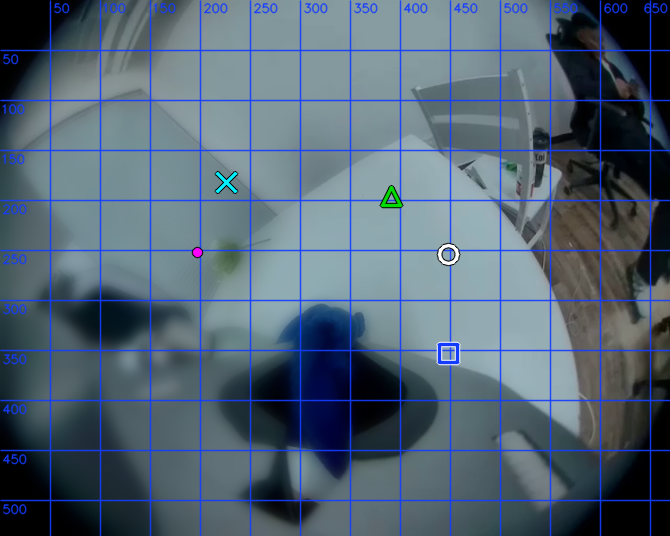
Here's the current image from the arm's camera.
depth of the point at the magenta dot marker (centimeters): 72.1
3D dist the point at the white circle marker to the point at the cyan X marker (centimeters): 134.3
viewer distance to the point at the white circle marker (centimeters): 11.9
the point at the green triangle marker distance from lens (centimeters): 21.2
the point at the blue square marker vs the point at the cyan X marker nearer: point at the blue square marker
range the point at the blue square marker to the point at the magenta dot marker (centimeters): 106.0
